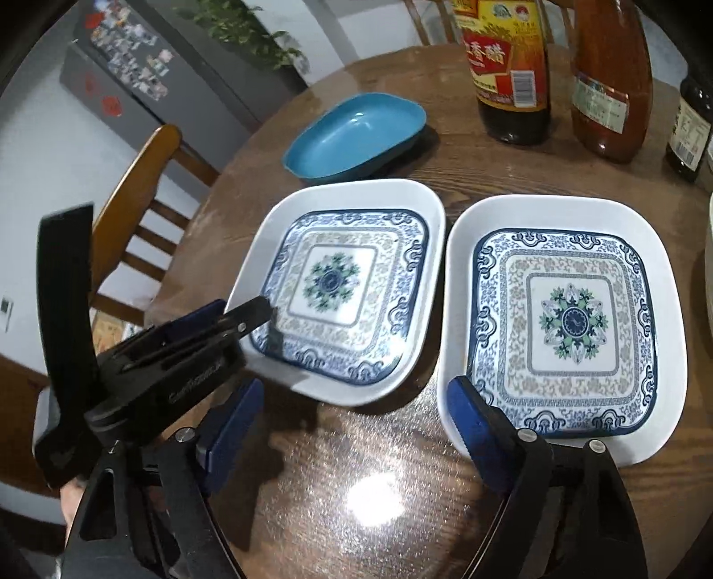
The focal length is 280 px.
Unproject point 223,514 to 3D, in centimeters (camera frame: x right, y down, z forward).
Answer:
(-10.3, 16.6, 15.2)

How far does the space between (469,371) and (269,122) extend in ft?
1.581

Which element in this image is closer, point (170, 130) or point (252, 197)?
point (252, 197)

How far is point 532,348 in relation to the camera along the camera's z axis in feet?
0.395

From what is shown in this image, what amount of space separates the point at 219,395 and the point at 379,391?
0.139 metres

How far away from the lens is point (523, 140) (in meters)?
0.160

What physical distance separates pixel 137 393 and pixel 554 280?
21.3cm

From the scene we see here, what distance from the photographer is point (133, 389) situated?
3.29 inches

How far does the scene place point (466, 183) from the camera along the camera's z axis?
0.176 metres

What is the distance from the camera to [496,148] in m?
0.177

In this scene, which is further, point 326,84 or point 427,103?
point 326,84

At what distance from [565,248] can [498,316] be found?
6.5 centimetres

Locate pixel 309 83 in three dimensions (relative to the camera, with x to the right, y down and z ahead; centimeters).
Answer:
(-21.7, -108.2, 100.9)

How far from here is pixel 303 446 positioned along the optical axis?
15.3 cm

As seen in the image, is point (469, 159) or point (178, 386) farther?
point (469, 159)

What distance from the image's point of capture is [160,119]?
0.802 meters

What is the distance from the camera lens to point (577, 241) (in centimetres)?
12.5
